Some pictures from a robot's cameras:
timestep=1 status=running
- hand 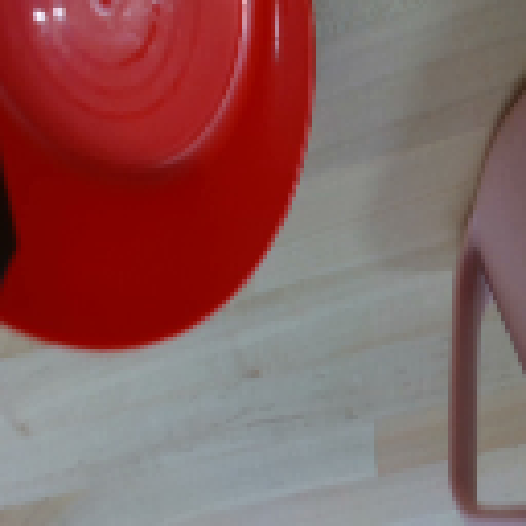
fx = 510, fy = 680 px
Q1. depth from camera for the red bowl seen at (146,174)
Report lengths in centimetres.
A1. Roughly 17.1 cm.

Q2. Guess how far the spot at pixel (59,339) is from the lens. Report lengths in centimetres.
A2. Roughly 14.9 cm.

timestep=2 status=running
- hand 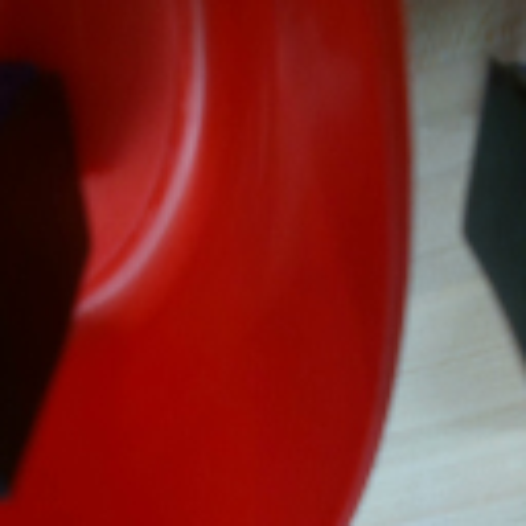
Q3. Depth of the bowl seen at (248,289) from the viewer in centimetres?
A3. Roughly 6.4 cm.

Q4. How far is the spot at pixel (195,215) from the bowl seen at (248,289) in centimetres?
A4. Roughly 1.5 cm.

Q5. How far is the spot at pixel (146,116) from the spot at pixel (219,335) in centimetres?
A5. Roughly 2.6 cm.

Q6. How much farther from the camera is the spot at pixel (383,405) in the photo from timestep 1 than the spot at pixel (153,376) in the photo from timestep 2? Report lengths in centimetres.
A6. 16.7 cm.

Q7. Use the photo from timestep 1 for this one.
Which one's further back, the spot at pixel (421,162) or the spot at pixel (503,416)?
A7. The spot at pixel (503,416).

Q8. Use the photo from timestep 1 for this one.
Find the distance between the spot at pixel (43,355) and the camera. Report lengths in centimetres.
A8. Roughly 21.7 cm.

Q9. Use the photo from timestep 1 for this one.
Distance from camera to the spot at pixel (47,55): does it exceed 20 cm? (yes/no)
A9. No.

